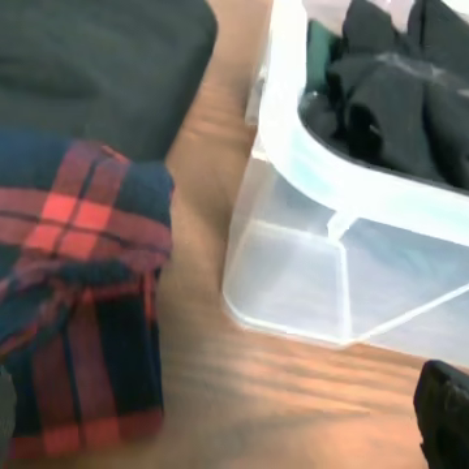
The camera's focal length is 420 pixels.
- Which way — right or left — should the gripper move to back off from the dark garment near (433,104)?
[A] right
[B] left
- B
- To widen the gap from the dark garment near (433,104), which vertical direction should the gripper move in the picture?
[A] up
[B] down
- B
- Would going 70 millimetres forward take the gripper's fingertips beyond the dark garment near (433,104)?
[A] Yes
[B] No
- B
